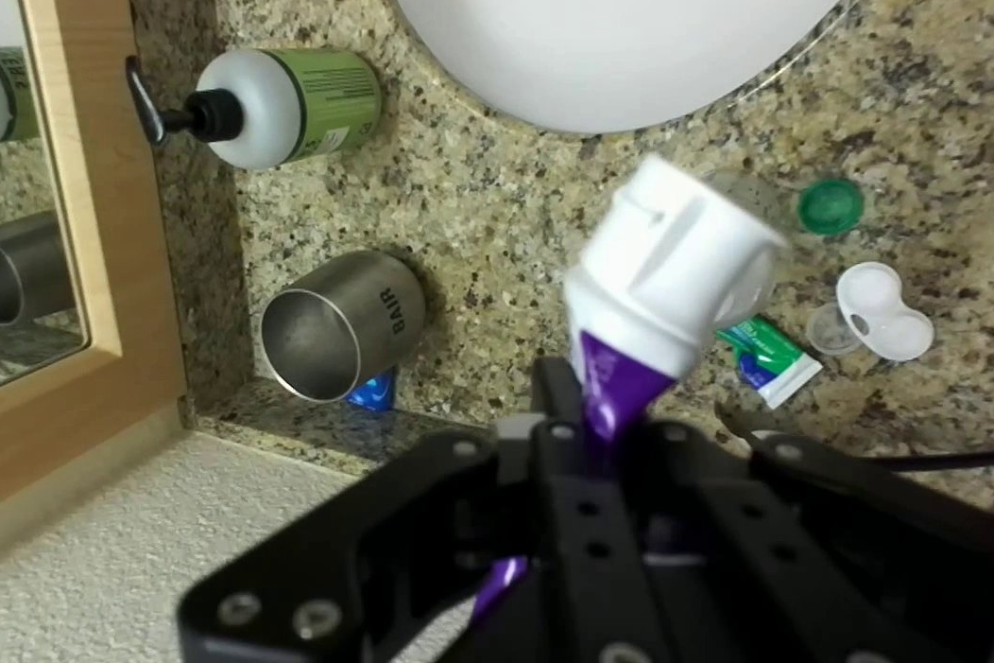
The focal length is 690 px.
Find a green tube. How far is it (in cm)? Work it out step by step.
Pixel: (766, 361)
Edge pixels: (740, 378), (787, 336)
Size in pixels = √((787 - 740)² + (378 - 336)²) = 63 px
Physical size ≈ 3.7 cm
Distance from the camera = focal length · physical size / size in pixels = 690 · 3.7 / 63 = 40.5 cm
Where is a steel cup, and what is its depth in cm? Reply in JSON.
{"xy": [347, 322], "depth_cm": 42.6}
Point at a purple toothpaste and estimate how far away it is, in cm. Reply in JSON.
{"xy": [619, 383], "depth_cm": 12.8}
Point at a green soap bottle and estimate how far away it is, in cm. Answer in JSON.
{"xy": [295, 104], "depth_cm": 39.3}
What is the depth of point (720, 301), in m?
0.125
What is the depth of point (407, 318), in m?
0.476
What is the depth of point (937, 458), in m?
0.407
